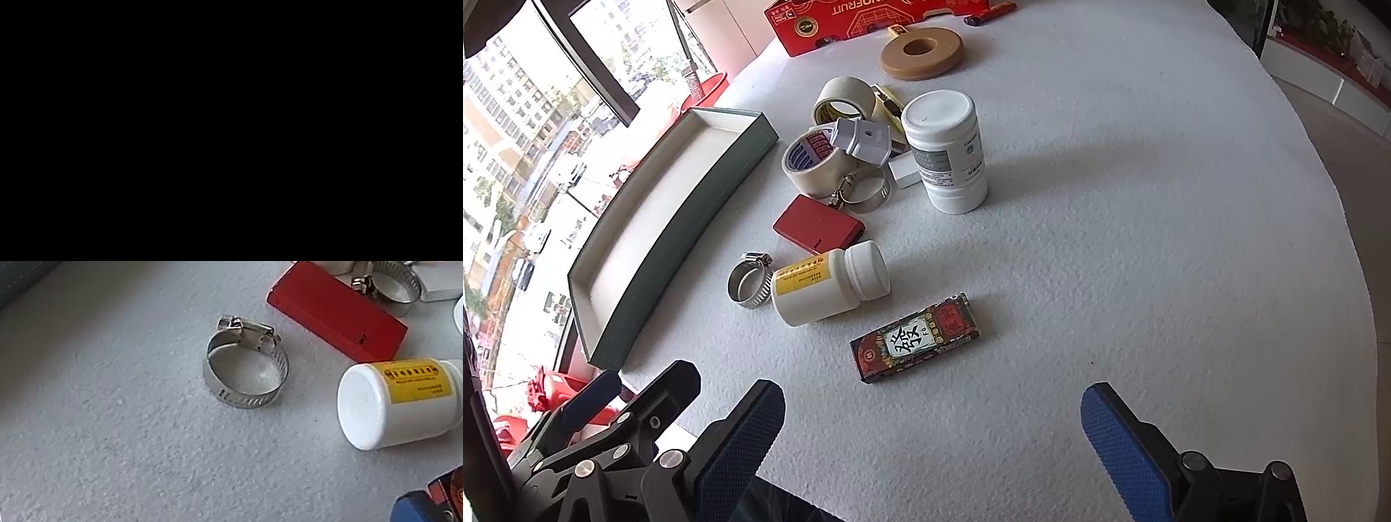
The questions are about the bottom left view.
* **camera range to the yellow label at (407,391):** 17cm
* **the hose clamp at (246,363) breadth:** 4cm
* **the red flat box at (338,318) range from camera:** 21cm
